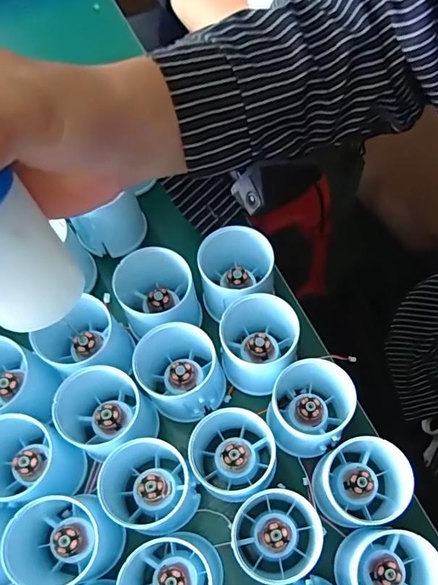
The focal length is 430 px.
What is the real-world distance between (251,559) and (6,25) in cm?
61.5

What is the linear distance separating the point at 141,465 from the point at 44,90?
0.686ft

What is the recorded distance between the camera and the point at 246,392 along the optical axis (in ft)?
1.01

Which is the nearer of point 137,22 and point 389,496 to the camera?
point 389,496

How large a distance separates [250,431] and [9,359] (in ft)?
0.58

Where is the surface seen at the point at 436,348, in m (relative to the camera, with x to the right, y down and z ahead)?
(0.246, 0.066, 0.462)

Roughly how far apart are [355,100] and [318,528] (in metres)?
0.30

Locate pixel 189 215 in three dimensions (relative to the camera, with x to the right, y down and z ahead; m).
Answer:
(-0.020, -0.052, 0.380)

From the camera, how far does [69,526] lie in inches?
9.76

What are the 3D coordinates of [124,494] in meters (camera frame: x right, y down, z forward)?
(-0.062, 0.134, 0.268)

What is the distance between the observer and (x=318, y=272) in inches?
42.16

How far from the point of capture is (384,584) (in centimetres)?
20.9

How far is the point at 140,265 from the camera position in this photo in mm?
325

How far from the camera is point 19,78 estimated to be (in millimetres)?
213

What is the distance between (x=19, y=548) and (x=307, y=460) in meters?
0.19

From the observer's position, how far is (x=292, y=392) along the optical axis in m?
0.30

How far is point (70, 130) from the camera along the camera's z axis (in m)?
0.22

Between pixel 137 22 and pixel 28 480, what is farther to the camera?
pixel 137 22

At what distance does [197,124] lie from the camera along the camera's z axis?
32.6 centimetres

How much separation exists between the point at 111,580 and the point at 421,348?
394 millimetres
